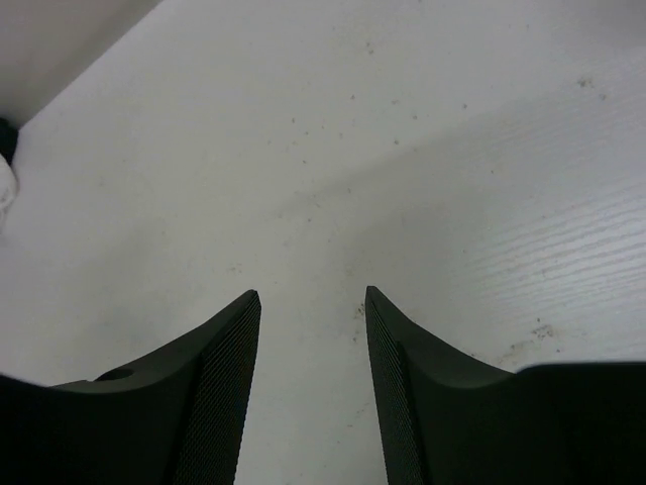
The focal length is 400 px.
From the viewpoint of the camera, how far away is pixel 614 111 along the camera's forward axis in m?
0.19

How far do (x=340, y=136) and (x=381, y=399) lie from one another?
0.683 ft

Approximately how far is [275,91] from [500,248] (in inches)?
8.76

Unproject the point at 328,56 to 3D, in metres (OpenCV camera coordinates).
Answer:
(0.003, -0.147, 0.306)

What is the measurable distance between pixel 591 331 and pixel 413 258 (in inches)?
3.67

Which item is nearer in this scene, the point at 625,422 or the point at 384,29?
the point at 625,422

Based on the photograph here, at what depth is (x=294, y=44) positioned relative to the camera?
13.03 inches

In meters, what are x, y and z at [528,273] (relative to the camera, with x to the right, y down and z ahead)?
(0.102, 0.014, 0.197)

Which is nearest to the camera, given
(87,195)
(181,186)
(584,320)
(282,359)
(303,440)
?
(584,320)

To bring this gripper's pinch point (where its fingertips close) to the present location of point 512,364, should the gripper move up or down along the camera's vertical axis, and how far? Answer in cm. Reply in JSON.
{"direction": "down", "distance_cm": 3.8}

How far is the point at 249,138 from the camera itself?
33.1 centimetres

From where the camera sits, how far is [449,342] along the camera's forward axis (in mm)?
209

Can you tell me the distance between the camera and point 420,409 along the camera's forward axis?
0.210ft

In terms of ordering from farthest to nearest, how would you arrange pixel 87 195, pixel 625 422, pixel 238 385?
pixel 87 195 > pixel 238 385 > pixel 625 422

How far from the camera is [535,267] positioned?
196 mm

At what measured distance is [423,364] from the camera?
7.8 cm

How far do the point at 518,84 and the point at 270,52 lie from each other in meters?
0.21

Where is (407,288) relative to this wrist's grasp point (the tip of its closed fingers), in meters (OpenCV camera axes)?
(0.052, 0.005, 0.079)

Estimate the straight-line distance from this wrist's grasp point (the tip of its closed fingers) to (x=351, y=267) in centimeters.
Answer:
10.5

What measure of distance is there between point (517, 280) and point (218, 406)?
6.41 inches

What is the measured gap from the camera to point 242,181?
32.3cm

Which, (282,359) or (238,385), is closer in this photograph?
(238,385)

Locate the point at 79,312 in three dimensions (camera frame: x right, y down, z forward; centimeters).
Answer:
(-25.6, 6.9, 41.0)

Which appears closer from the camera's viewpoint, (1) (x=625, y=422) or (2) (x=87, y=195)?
(1) (x=625, y=422)

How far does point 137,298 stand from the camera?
14.22 inches

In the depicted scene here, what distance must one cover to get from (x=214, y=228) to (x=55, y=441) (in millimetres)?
292

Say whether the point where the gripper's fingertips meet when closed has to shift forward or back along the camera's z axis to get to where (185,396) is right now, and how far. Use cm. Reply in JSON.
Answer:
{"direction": "back", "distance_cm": 7.7}
